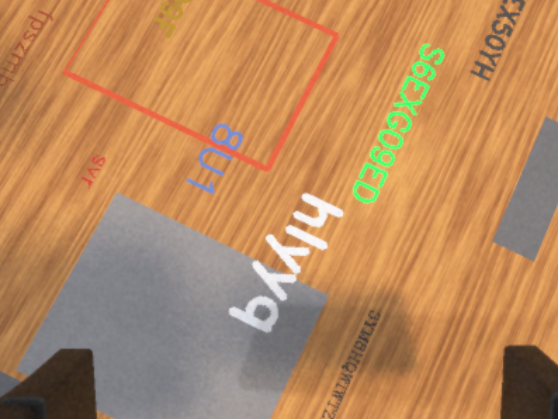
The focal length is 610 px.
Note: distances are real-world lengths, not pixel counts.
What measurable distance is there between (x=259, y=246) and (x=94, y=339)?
6.5 centimetres

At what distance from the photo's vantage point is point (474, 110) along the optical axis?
0.23 metres

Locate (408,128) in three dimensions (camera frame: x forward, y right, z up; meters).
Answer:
(0.227, 0.049, 0.030)

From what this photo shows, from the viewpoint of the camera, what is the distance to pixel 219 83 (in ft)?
0.76

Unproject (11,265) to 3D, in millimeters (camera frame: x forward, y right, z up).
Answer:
(216, -93, -20)

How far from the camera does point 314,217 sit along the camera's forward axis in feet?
0.72

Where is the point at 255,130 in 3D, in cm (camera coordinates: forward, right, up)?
(22.7, -0.9, 2.9)

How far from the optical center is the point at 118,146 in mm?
226

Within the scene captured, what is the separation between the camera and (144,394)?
0.21 metres

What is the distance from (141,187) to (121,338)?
2.11 inches

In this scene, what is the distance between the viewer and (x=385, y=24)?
23.7cm

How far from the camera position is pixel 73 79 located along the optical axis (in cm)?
23.2

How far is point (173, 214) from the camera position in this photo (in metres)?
0.22

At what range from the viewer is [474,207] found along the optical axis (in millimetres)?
221
